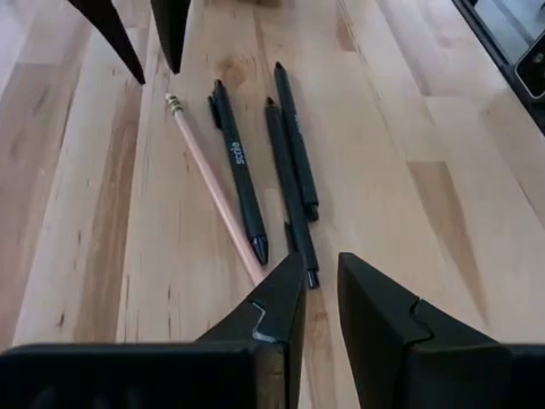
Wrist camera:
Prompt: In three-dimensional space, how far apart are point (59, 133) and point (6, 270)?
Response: ~3.6 inches

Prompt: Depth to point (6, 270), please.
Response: ~7.3 inches

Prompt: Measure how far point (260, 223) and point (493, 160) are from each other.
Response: ~7.2 inches

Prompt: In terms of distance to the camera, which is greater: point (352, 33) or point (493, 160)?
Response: Point (352, 33)

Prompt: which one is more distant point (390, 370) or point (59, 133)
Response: Point (59, 133)

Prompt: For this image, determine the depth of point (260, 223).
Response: ~8.2 inches

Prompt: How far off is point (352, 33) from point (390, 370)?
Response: ~13.1 inches

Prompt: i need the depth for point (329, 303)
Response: ~7.4 inches

